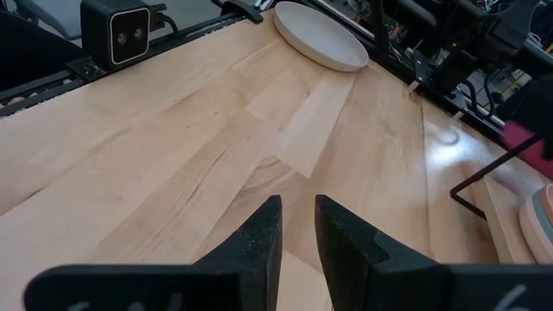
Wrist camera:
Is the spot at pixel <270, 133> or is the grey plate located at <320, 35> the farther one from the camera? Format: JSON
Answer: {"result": "grey plate located at <320, 35>"}
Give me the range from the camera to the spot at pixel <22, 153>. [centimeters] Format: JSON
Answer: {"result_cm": 16.5}
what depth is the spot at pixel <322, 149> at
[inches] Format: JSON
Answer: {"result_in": 11.7}
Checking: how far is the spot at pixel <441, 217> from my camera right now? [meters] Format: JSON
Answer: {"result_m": 0.311}
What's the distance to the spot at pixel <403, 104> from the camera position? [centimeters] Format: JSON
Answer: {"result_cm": 47.6}
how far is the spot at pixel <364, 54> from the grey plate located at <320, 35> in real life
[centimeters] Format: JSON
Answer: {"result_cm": 8.5}
